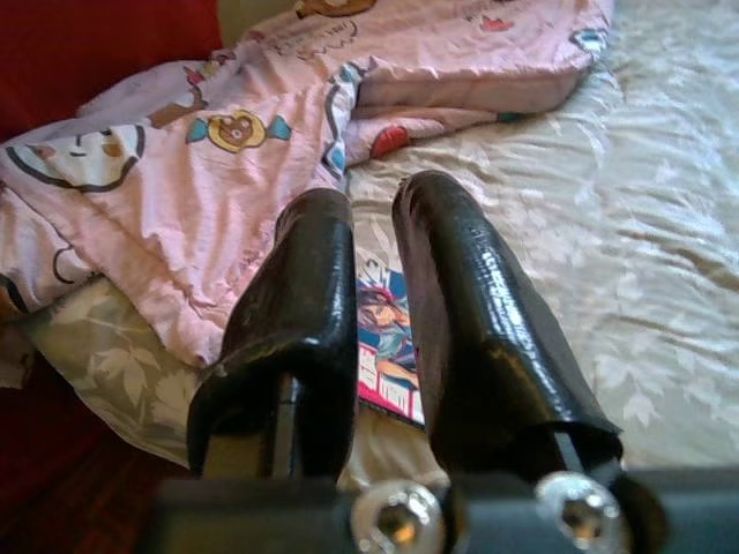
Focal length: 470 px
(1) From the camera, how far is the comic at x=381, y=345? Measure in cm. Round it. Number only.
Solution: 43
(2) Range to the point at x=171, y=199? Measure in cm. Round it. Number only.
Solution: 53
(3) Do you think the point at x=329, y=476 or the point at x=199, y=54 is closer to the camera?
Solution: point at x=329, y=476
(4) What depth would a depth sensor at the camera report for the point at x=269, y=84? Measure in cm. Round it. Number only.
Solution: 73
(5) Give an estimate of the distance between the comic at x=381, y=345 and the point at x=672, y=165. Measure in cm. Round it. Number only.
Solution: 45
